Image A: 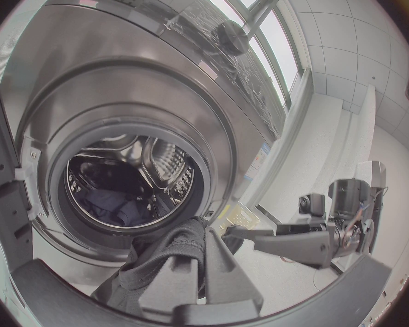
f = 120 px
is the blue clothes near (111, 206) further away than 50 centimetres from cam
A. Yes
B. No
B
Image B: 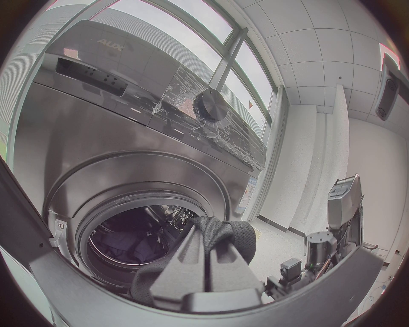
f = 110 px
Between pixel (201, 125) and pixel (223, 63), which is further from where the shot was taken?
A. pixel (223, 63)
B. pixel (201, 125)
A
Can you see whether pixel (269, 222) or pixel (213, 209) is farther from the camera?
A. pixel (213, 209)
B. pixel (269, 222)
B
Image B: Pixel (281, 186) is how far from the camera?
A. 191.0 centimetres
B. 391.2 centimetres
A
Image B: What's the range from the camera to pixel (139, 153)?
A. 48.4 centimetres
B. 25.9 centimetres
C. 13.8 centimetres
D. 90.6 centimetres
C
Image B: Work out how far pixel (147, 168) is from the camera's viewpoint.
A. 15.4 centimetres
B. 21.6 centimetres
A
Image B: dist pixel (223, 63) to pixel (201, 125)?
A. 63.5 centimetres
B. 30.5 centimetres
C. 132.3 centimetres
C
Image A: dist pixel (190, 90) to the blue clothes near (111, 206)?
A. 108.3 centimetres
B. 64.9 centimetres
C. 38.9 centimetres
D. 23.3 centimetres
C
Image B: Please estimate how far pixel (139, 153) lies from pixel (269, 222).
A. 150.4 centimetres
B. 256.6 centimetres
B
